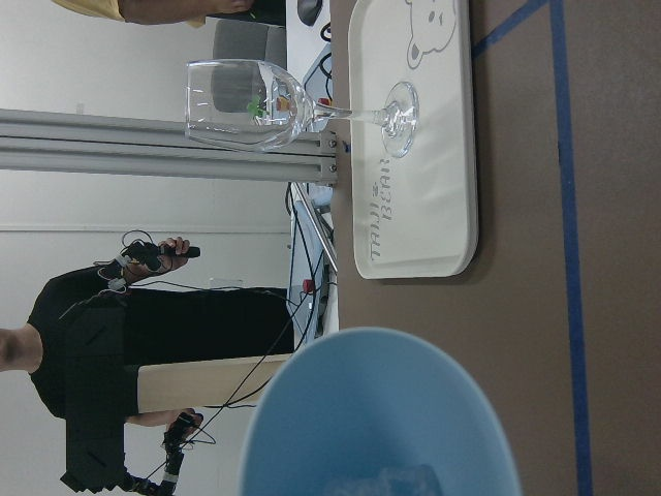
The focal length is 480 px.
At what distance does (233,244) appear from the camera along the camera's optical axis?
2413 mm

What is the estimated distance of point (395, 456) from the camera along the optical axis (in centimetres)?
19.1

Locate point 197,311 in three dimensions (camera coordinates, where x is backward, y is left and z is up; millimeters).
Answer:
(-1527, 423, -193)

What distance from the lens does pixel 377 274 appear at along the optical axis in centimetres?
48.8

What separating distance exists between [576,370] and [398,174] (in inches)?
9.94

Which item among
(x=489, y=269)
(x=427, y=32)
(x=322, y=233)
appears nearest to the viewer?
(x=489, y=269)

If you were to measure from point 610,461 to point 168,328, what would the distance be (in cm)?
137.9

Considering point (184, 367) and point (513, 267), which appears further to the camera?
point (184, 367)

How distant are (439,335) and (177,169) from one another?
1.171ft

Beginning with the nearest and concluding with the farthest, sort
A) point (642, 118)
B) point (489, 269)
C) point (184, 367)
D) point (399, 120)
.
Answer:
1. point (642, 118)
2. point (489, 269)
3. point (399, 120)
4. point (184, 367)

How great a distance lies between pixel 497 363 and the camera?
0.326m

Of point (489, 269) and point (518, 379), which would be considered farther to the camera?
point (489, 269)

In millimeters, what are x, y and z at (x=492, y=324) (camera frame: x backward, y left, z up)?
(-332, -111, -51)

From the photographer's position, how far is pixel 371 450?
0.193m

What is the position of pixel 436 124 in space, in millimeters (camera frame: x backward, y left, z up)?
(-396, -87, 104)

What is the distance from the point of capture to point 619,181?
0.775ft

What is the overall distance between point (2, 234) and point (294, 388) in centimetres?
238.7

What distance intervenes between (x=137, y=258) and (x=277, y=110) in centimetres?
89.0

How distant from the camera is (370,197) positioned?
0.523 metres

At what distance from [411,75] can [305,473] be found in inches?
14.16

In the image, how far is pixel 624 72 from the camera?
0.233 meters

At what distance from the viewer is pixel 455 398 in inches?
6.94

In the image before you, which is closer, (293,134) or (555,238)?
(555,238)
